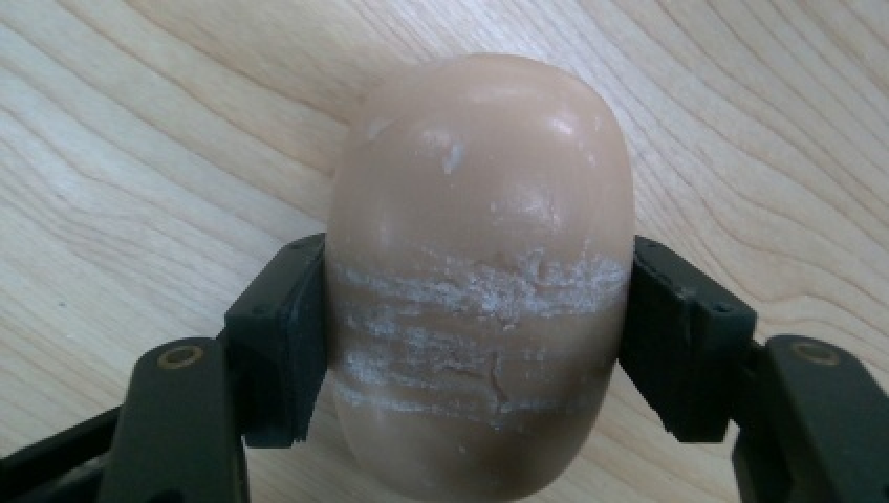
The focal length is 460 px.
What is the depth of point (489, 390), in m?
0.074
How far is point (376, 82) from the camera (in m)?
0.103
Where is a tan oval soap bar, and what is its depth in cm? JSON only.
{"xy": [479, 252], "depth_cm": 6.8}
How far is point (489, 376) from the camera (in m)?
0.073
